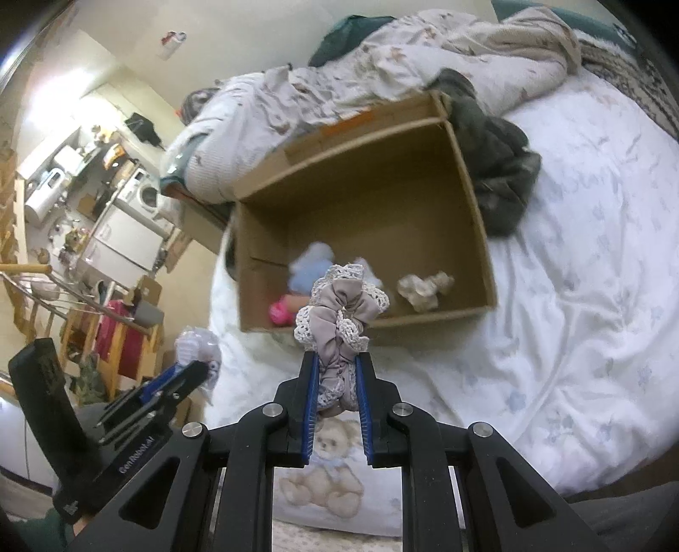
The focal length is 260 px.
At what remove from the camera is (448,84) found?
0.228m

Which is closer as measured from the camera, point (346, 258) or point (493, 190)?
point (493, 190)

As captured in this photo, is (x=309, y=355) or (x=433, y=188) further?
(x=433, y=188)

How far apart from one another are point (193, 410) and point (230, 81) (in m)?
1.678

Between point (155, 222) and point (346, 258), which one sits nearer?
point (346, 258)

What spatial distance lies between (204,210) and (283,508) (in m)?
0.694

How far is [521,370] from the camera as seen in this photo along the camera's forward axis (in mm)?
207

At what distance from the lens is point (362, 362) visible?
11.0cm

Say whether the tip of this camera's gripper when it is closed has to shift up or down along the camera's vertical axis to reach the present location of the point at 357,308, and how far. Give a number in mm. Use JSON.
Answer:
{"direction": "up", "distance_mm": 30}

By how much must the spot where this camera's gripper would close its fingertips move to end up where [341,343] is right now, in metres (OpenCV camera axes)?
(0.001, -0.014, -0.010)

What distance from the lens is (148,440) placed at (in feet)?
0.337

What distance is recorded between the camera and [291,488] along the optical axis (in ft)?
0.854

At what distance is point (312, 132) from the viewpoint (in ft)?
1.423

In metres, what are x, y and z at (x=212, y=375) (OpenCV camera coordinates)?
(-0.104, 0.067, 0.193)

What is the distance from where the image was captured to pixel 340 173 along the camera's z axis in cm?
28.9

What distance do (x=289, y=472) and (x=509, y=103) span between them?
2.386 feet

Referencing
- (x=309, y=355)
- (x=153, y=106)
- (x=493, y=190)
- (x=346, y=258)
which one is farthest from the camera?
(x=153, y=106)

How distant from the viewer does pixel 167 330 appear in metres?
1.574

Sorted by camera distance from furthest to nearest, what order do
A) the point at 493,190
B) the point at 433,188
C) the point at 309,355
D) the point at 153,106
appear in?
the point at 153,106 → the point at 433,188 → the point at 493,190 → the point at 309,355

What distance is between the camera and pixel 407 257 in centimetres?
31.0

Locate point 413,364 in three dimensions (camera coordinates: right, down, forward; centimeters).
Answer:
(8.2, 7.5, 26.7)

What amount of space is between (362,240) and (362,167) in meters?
0.098

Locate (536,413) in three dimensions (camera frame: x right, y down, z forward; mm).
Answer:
(196, 117, 181)

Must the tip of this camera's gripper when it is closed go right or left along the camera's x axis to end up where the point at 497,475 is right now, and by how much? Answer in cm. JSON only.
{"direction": "right", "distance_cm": 4.0}

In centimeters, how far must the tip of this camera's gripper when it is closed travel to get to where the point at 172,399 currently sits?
12.7

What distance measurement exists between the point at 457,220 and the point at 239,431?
0.994 ft

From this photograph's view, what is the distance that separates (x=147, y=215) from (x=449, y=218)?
3016mm
